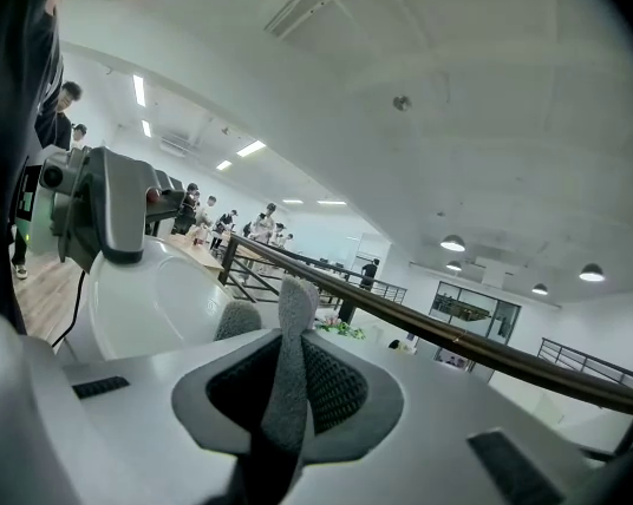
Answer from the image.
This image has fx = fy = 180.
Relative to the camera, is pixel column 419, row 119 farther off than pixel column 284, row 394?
yes
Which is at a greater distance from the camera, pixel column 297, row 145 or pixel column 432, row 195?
pixel column 432, row 195
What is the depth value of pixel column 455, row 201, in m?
3.67
